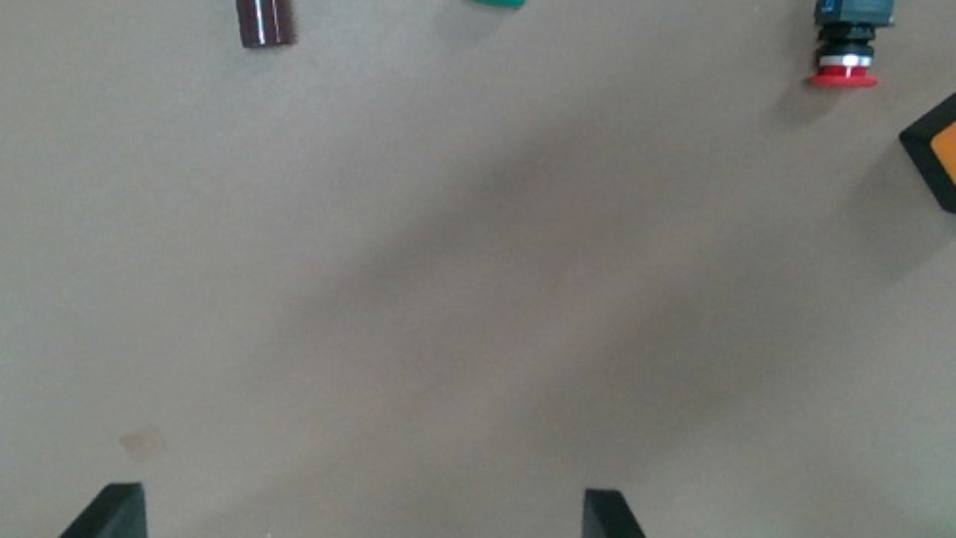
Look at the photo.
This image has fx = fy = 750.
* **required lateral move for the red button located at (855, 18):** right
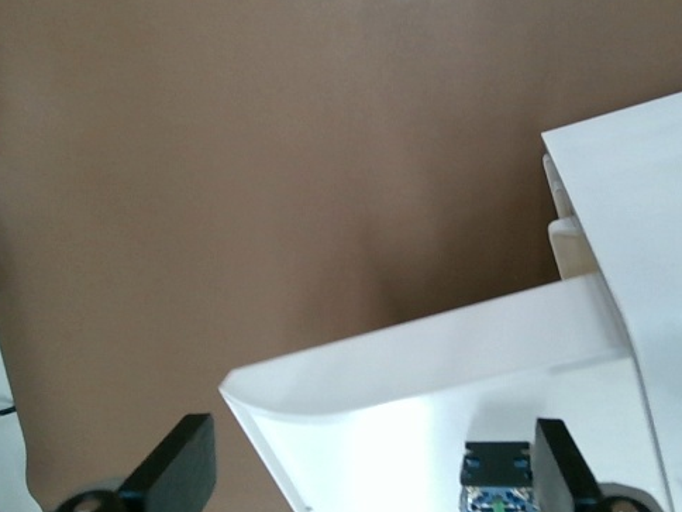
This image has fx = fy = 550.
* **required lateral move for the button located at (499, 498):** right
